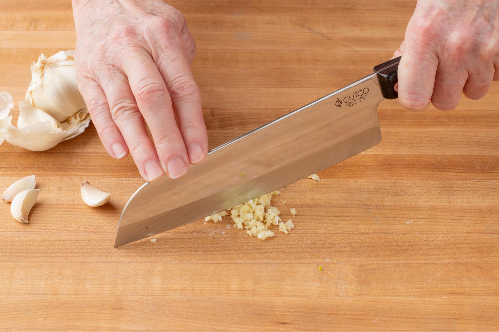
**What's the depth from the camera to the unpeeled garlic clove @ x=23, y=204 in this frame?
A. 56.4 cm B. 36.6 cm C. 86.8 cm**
B. 36.6 cm

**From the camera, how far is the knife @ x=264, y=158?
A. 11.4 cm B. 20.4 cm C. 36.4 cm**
C. 36.4 cm

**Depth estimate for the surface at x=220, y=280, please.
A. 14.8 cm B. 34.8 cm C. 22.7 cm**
B. 34.8 cm

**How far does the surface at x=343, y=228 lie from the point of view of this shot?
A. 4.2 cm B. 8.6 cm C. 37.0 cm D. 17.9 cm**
C. 37.0 cm

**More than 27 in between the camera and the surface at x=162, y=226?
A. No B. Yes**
A. No

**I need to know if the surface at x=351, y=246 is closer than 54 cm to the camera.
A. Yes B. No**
A. Yes

